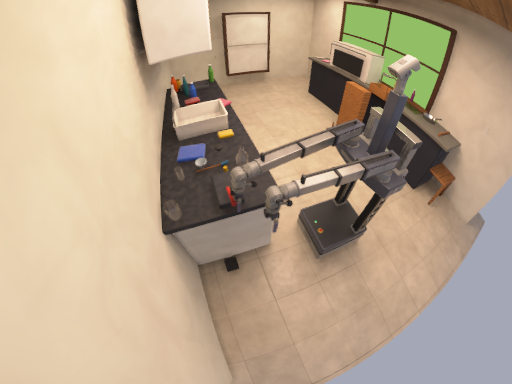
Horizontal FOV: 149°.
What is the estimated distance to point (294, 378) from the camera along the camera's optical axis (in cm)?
110.2

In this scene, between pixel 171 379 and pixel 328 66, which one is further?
pixel 328 66

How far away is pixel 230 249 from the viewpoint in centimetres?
173.1

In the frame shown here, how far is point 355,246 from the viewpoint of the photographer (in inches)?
74.31

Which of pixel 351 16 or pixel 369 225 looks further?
pixel 351 16

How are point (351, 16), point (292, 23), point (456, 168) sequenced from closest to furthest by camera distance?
point (456, 168) < point (351, 16) < point (292, 23)

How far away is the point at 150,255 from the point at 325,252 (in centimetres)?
148.3

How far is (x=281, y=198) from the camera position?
31.73 inches

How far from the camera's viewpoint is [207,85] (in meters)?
2.333

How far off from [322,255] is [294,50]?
17.797 feet

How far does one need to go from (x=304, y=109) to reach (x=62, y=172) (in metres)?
4.105

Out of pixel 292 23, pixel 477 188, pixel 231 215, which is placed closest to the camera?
pixel 231 215

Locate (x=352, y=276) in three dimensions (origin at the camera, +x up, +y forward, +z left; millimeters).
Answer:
(-845, 1681, -965)

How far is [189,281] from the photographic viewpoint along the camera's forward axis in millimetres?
1275

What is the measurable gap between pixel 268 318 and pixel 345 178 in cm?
135.8

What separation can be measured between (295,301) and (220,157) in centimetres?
140.1

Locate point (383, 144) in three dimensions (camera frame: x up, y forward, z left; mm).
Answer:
(308, 1067, -827)

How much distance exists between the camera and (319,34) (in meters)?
3.925

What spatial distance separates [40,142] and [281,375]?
199.2 cm

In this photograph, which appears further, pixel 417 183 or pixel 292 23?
pixel 292 23

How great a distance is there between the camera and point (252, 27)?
3566 mm

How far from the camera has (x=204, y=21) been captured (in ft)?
3.116

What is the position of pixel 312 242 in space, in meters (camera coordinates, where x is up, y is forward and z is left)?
(-0.485, 1.797, -0.543)
